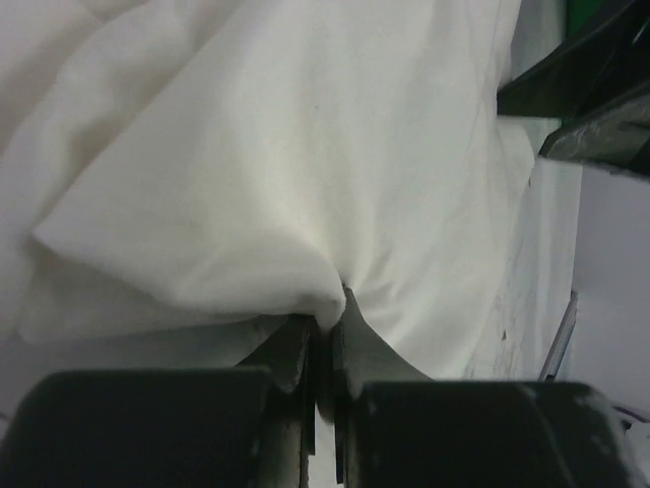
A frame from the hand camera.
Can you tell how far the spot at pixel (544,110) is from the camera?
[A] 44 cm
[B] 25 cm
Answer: [B] 25 cm
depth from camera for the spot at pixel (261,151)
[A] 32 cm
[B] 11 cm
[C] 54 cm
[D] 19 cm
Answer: [B] 11 cm
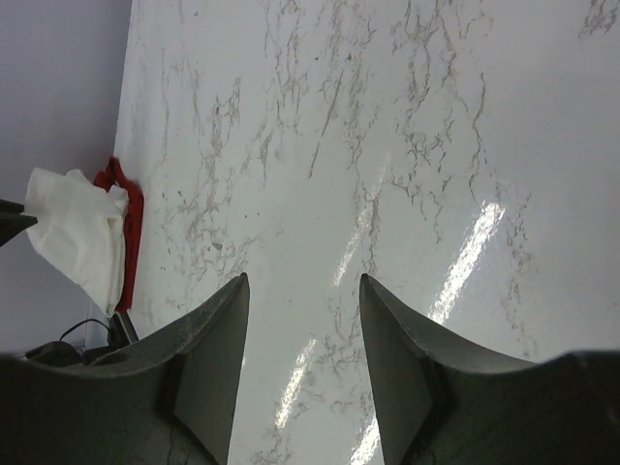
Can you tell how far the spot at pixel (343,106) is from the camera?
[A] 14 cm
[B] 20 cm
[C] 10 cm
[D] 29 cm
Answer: [D] 29 cm
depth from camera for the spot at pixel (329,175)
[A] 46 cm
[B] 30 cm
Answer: [B] 30 cm
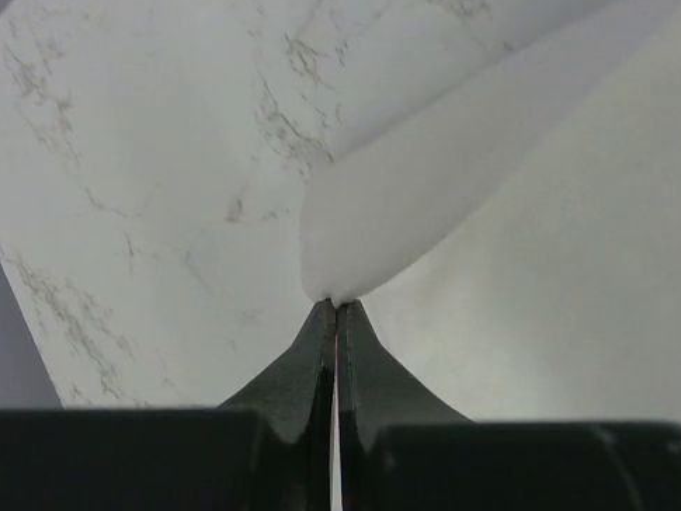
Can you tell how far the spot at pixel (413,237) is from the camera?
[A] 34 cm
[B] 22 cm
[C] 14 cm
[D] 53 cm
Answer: [B] 22 cm
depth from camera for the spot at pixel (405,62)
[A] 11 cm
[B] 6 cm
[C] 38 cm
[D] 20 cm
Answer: [D] 20 cm
